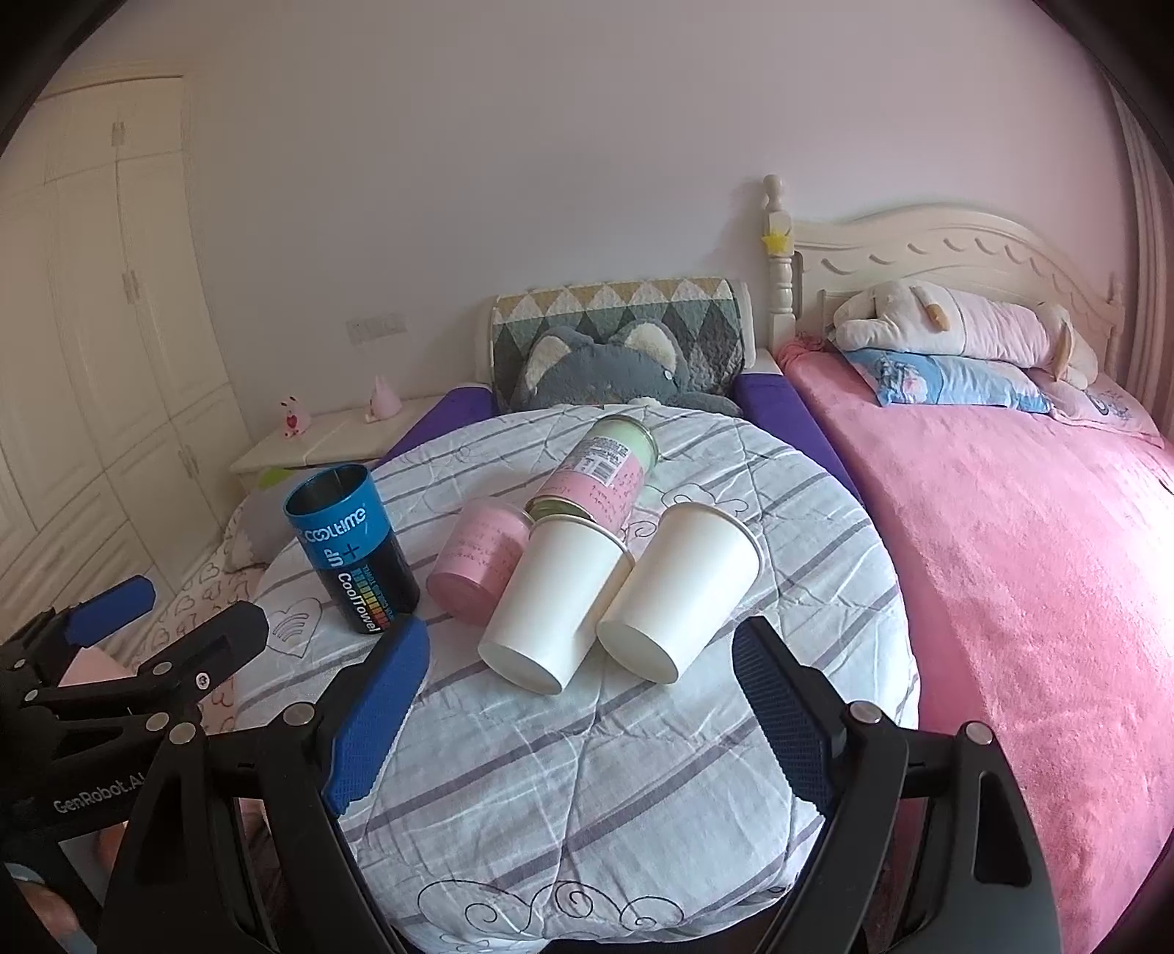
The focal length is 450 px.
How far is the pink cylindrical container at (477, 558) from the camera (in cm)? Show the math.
Physical size ≈ 8.5 cm
Opposite edges: (450, 612), (507, 503)
Size in the image = √((507 − 450)² + (612 − 503)²) = 123 px
Distance = focal length × physical size ÷ size in the image = 450 × 8.5 ÷ 123 = 31.1 cm
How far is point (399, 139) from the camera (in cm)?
101.6
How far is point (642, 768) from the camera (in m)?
0.196
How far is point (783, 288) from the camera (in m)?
1.086
